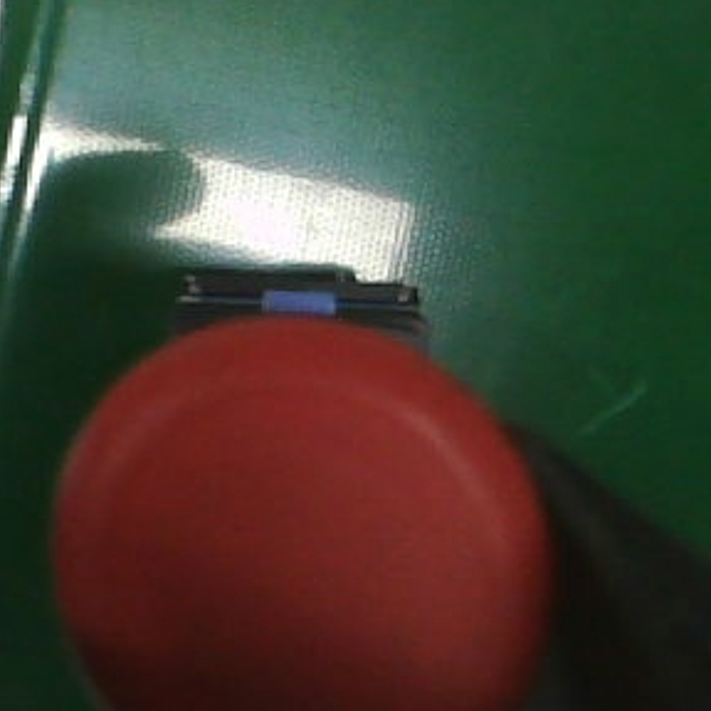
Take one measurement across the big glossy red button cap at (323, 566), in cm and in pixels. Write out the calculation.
Real size ≈ 4.1 cm
Edges: (55, 566), (549, 566)
Size in pixels = 549 − 55 = 494 px
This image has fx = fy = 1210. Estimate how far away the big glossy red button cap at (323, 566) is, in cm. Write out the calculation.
Depth = focal length × real size / size in pixels = 1210 × 4.1 / 494 = 10.0 cm
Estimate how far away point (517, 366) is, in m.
0.172
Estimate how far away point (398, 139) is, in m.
0.171
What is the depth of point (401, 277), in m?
0.171
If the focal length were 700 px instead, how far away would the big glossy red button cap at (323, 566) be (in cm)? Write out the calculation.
Depth = focal length × real size / size in pixels = 700 × 4.1 / 494 = 5.8 cm
